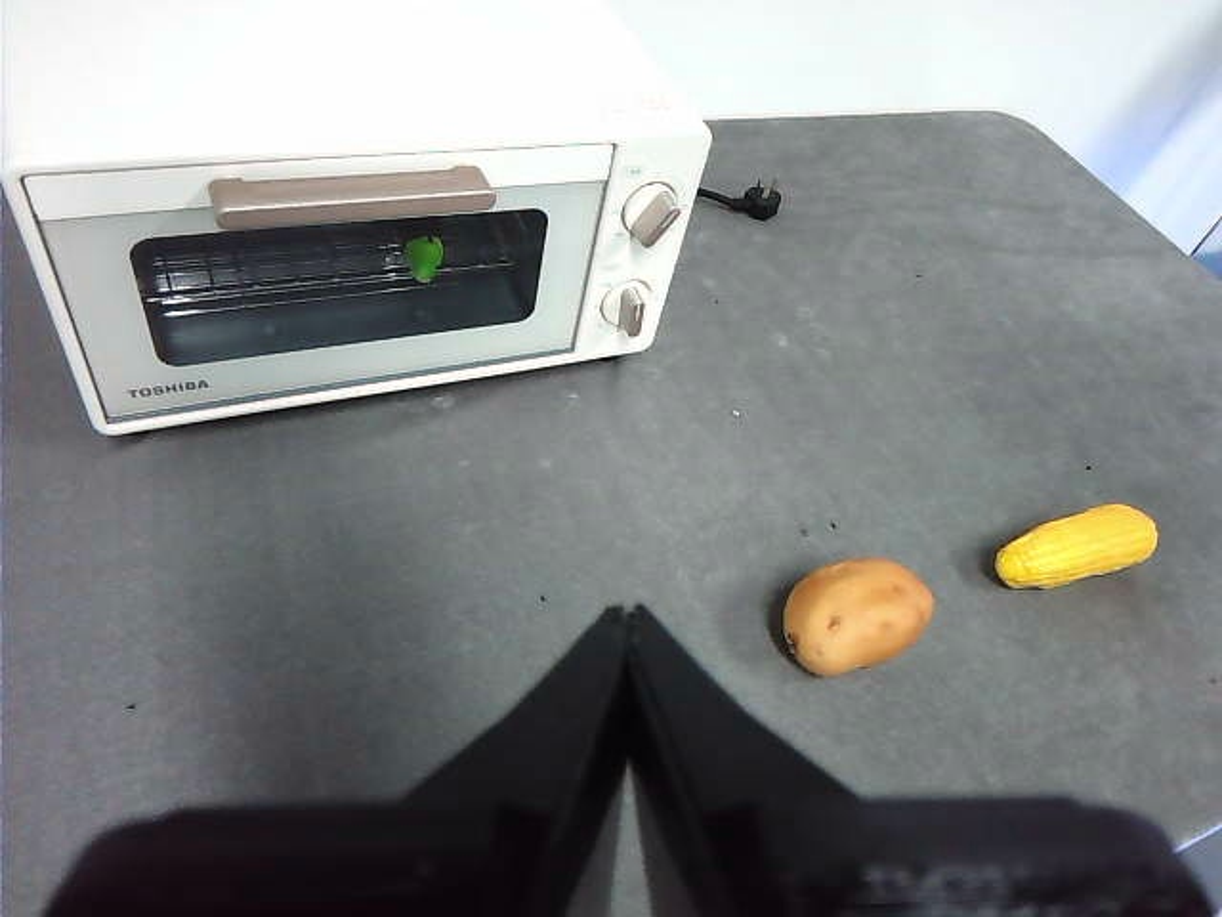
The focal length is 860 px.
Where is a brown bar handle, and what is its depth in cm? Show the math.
Position in the image: (346, 199)
Edges: (213, 204), (491, 191)
Size in pixels = sqrt((491 - 213)^2 + (204 - 191)^2) = 278 px
Actual size ≈ 13.0 cm
Distance = focal length * actual size / size in pixels = 860 * 13.0 / 278 = 40.2 cm
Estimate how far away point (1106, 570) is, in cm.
60.1
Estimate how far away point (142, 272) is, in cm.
43.3
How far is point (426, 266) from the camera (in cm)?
53.2
